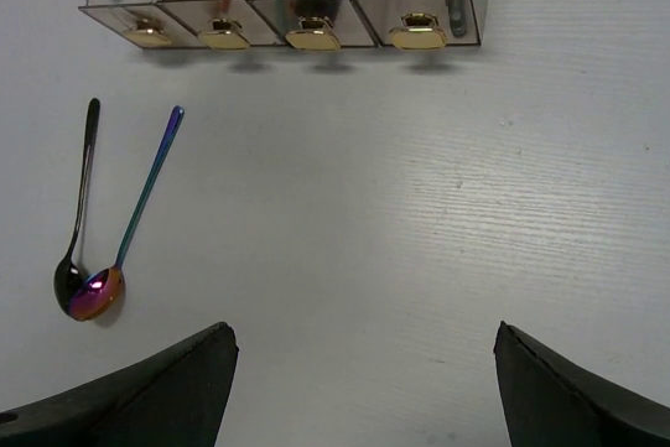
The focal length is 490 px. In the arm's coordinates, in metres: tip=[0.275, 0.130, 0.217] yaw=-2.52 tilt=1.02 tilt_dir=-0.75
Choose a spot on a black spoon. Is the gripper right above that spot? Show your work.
Black spoon: at (67, 280)
Going straight down, the gripper lands at: (466, 333)
Offset right in the picture ≈ -0.365 m
Offset up in the picture ≈ 0.045 m
Picture right, in the arm's axes = (cos(yaw), sin(yaw)) = (cos(-2.52), sin(-2.52)) = (-0.813, -0.582)
Picture up, in the arm's axes = (-sin(yaw), cos(yaw)) = (0.582, -0.813)
Move = offset right · picture right + offset up · picture up = -0.365 · (-0.813, -0.582) + 0.045 · (0.582, -0.813) = (0.323, 0.176) m
Target = tip + move = (0.275, 0.130) + (0.323, 0.176) = (0.598, 0.306) m
Length of the move = √(0.323² + 0.176²) = 0.368 m
Lined up (within 0.02 m)? 0.368 ≥ 0.02, so no
